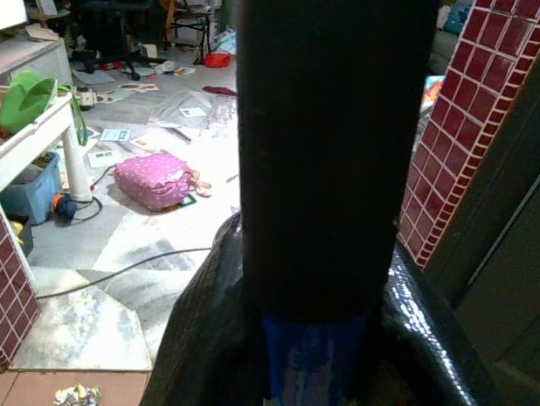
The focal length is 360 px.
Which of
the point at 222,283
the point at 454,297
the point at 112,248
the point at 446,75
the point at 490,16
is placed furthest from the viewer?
the point at 112,248

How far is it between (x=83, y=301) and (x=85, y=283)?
0.060m

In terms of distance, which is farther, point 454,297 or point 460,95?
point 454,297

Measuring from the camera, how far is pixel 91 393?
790 mm

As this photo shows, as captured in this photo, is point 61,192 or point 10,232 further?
point 61,192

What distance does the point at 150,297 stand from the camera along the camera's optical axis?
1.003 metres

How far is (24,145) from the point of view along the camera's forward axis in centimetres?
89.6

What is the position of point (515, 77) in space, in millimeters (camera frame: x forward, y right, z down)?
(498, 347, -177)

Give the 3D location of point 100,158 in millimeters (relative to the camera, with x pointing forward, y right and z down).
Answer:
(1529, -726, -189)

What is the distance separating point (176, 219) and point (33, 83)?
0.596 metres

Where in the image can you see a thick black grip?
(328, 149)

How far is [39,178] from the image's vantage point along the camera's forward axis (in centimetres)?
112.8

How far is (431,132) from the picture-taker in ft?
2.251

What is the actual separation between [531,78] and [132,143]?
60.89 inches

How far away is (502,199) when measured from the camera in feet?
1.994

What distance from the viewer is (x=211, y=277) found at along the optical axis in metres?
0.064

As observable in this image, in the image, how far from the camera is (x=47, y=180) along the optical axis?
3.848ft

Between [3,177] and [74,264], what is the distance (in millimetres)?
335
